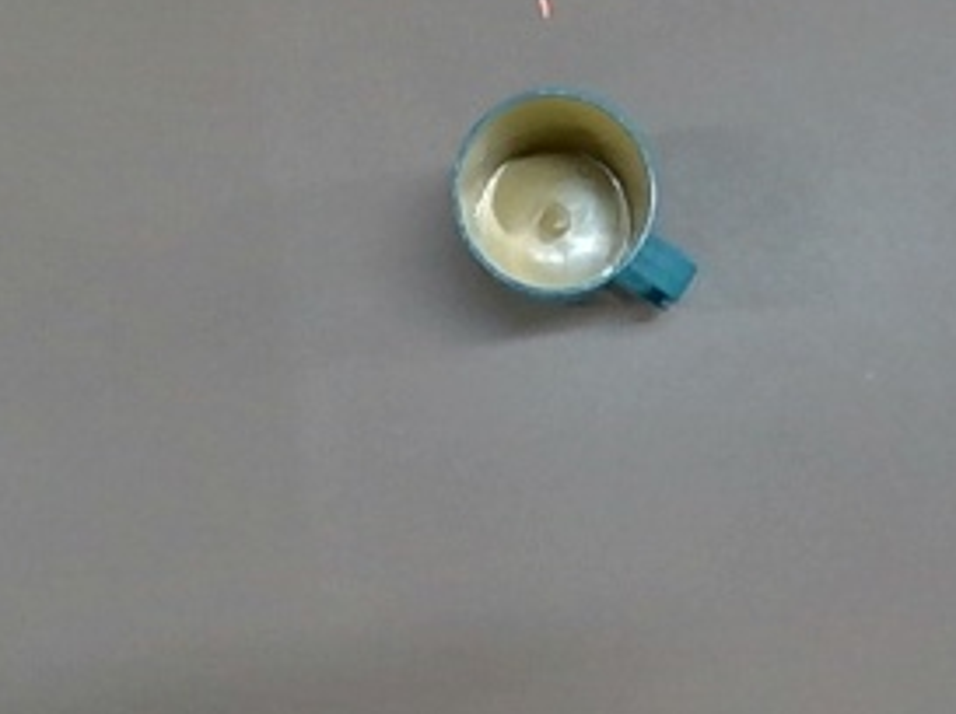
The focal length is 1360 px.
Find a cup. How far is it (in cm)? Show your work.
Pixel: (555, 187)
Edge pixels: (517, 96), (594, 291)
Apparent span = √((594 - 517)² + (291 - 96)²) = 210 px
True span ≈ 9.7 cm
Distance from the camera = focal length × true span / apparent span = 1360 × 9.7 / 210 = 62.8 cm
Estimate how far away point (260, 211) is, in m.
0.638
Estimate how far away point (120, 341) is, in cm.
63.9
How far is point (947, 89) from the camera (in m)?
0.639
